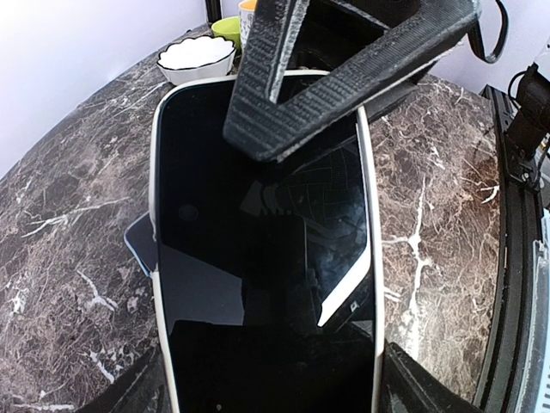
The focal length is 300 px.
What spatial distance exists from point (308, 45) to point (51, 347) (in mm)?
333

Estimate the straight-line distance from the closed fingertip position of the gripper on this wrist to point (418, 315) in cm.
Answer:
20.7

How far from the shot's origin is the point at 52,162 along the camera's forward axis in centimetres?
37.0

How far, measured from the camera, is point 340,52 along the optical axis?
11.0 centimetres

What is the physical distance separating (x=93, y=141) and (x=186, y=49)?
0.244 metres

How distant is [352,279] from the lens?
3.44 inches

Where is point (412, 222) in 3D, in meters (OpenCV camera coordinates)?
(0.158, 0.016, 0.298)

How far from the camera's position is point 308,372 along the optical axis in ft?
0.276

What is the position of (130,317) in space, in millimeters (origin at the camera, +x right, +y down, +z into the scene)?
(-129, 103, 244)

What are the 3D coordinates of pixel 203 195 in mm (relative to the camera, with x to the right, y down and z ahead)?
(-21, -4, 94)

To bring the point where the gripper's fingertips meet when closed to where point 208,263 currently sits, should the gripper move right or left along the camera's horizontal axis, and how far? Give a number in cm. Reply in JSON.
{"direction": "left", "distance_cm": 2.1}

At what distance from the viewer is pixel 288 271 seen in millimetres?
89

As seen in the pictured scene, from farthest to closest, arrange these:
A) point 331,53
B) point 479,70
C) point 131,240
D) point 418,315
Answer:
point 479,70 → point 131,240 → point 418,315 → point 331,53

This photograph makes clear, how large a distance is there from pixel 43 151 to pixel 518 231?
71.7cm

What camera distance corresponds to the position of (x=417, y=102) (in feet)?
1.416

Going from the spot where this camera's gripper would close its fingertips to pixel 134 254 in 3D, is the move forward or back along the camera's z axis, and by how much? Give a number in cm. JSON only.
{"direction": "forward", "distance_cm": 17.6}

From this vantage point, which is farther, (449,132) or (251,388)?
(449,132)

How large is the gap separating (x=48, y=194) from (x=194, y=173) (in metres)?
0.370

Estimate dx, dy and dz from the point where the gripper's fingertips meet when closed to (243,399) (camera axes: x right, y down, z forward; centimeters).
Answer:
(-1.1, 1.0, -0.8)

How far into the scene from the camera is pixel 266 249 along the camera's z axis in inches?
3.56

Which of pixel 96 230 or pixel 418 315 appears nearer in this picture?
pixel 418 315

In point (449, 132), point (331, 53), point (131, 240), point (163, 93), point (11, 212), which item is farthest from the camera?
point (163, 93)

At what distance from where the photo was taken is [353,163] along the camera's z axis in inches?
3.62

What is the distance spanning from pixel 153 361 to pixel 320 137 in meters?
0.090

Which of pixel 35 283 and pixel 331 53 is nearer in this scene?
pixel 331 53

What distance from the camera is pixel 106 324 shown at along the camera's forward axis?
0.237 metres

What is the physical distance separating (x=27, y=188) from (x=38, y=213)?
73 millimetres
